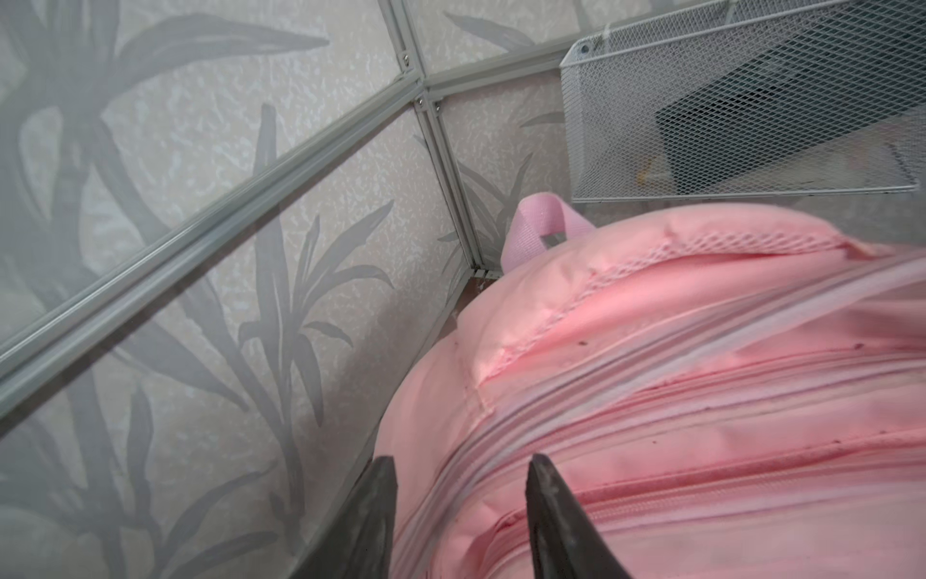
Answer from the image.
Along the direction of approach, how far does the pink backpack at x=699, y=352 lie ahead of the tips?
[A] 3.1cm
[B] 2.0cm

[A] 3.1cm

